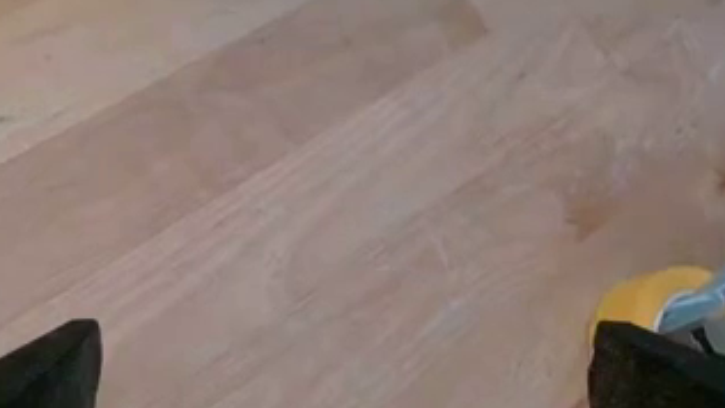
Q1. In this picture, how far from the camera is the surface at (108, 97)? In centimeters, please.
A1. 25.3 cm.

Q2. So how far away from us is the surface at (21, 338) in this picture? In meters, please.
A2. 0.222 m.

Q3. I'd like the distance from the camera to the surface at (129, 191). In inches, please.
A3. 9.7 in.

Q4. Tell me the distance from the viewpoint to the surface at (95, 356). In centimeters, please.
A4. 10.0 cm.

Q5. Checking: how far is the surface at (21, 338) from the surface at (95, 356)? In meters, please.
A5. 0.141 m.

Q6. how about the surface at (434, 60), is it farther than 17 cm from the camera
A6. Yes.

